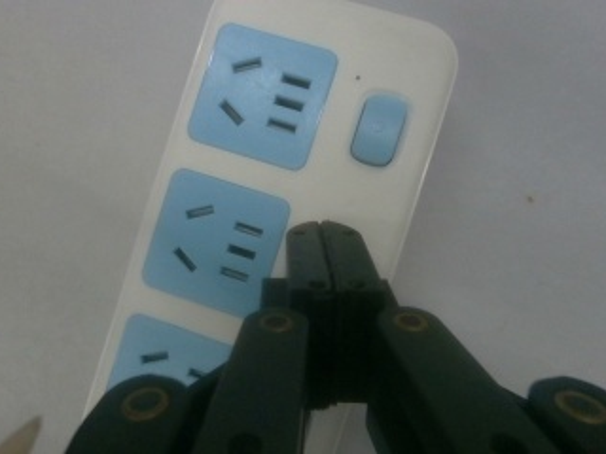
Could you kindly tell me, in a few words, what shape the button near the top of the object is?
A rounded rectangle
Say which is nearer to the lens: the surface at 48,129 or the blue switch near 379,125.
It looks like the blue switch near 379,125 is nearer.
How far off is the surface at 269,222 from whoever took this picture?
11 centimeters or so.
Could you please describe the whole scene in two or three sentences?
A white power strip with light blue socket panels and a matching blue button lies at an angle on a plain, pale grey surface. A dark gripper with round brass-coloured joints reaches in from the bottom of the view and covers part of the strip.
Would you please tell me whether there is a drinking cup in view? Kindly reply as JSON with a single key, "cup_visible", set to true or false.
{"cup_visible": false}
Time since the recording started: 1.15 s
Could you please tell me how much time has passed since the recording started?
1.15 s have passed since the recording started.
